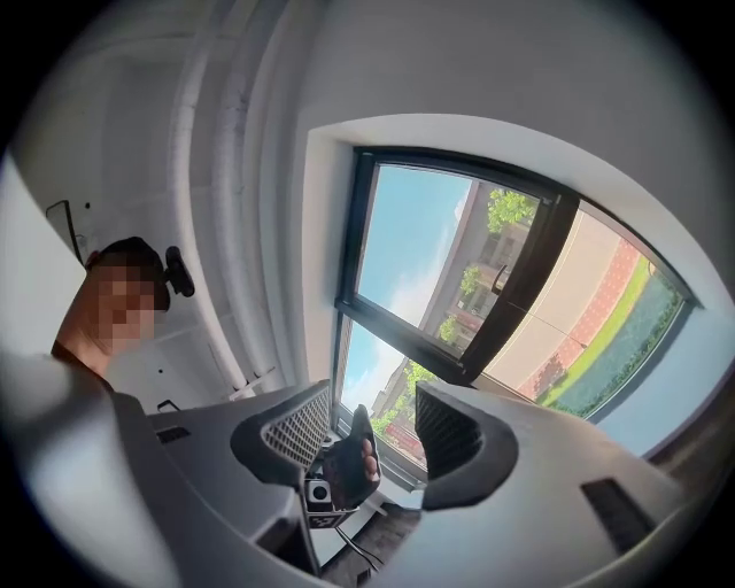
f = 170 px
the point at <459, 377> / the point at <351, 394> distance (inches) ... 43.2
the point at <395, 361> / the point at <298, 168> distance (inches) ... 41.6
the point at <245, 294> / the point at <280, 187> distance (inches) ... 19.3
